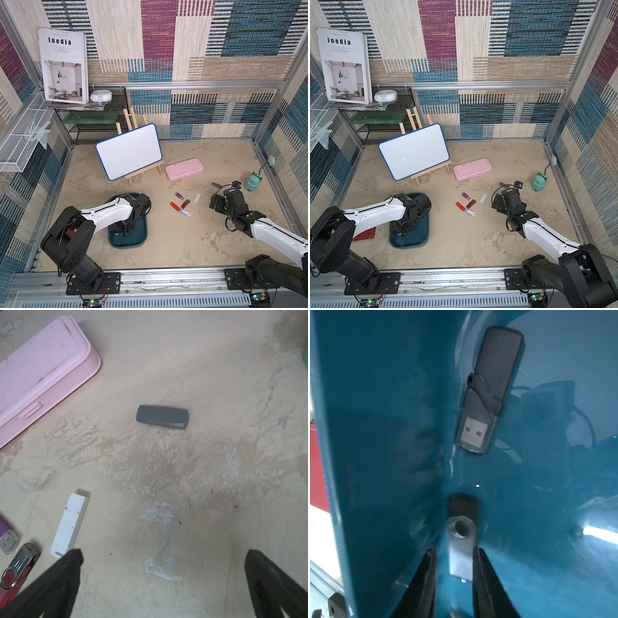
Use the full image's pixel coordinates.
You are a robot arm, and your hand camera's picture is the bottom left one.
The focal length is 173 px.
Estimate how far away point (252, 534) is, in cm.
13.8
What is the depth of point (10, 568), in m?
0.17
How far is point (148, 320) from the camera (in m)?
0.23
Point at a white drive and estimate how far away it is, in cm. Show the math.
Location: (70, 524)
Edges: (60, 522), (79, 529)
Apparent size = √((79 − 60)² + (529 − 522)²) = 20 px
Actual size ≈ 2.0 cm
Depth = focal length × actual size ÷ apparent size = 173 × 2.0 ÷ 20 = 17.3 cm
